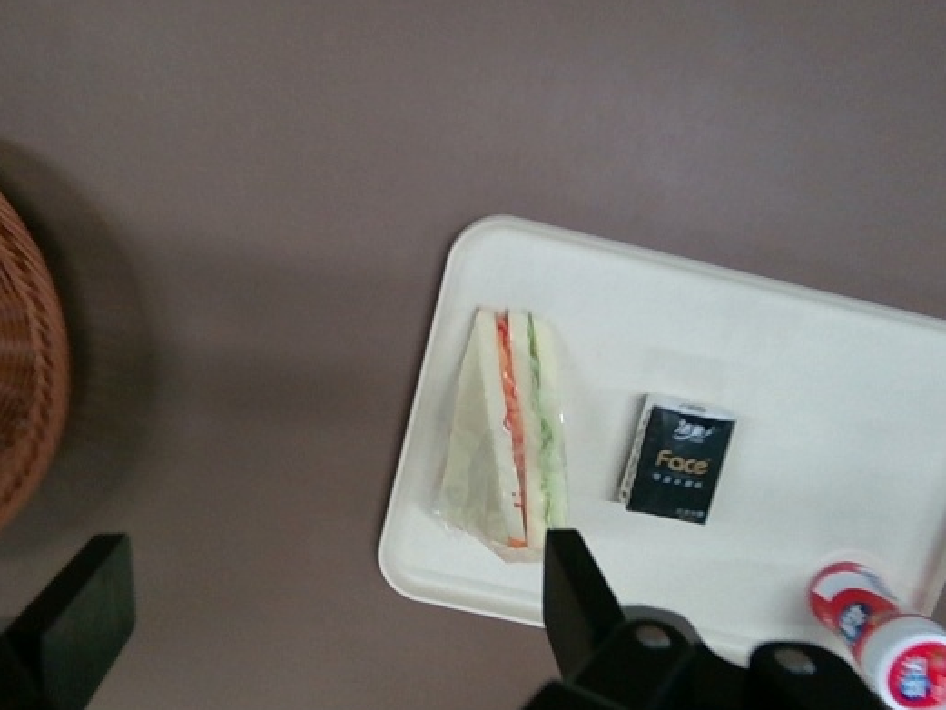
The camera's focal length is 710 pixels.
A string stretched from the black Face packet at <669, 480> to the sandwich at <503, 487> would measure 10.6 cm.
The sandwich at <503, 487> measures 7.4 cm across.
The width across the black Face packet at <669, 480> works out to 5.4 cm.
The length of the sandwich at <503, 487> is about 16.4 cm.
